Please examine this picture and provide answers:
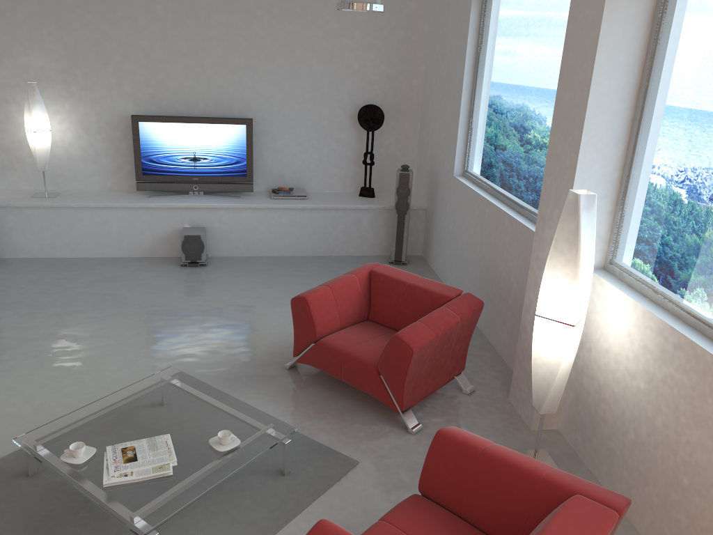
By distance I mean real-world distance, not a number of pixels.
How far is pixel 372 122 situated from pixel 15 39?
4.05 meters

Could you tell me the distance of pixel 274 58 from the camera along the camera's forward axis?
23.7ft

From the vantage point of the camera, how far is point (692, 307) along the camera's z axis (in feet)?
10.4

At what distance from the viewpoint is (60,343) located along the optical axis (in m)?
5.15

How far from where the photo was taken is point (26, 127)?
6769 millimetres

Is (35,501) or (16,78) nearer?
(35,501)

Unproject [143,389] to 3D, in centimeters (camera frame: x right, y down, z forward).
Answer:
(-138, 79, 401)

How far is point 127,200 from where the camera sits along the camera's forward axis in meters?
7.04

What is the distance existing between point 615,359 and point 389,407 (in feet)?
5.27

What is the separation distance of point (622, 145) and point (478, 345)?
2.36 meters

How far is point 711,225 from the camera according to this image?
3040mm

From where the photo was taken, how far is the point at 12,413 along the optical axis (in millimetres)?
4189

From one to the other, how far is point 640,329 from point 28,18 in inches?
268

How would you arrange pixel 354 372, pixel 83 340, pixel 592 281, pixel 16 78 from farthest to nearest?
pixel 16 78 > pixel 83 340 > pixel 354 372 > pixel 592 281

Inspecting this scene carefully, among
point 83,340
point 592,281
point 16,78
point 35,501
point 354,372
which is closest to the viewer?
point 35,501

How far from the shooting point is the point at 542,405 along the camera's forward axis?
12.2 ft

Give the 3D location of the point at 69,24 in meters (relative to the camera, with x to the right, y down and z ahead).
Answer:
(-3.15, -2.66, 6.77)

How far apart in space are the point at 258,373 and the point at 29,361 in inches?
70.7

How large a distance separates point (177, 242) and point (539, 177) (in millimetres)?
4247

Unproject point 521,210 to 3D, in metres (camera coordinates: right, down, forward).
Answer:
(1.37, -0.48, 5.11)

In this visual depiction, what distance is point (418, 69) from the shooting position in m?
7.54

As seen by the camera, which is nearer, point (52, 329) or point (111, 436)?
point (111, 436)

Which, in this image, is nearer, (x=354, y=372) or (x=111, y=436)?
(x=111, y=436)
